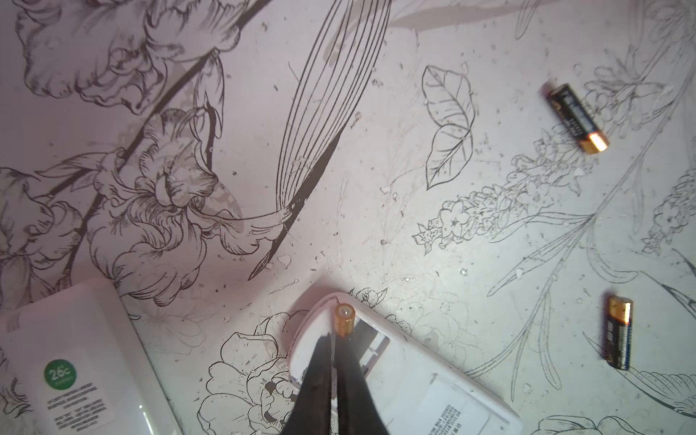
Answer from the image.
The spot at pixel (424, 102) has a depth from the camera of 14 cm.
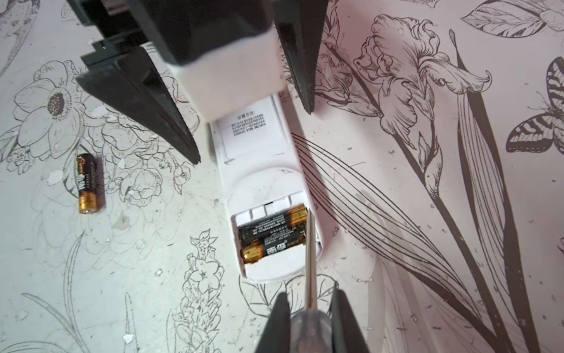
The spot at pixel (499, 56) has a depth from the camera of 19 cm.
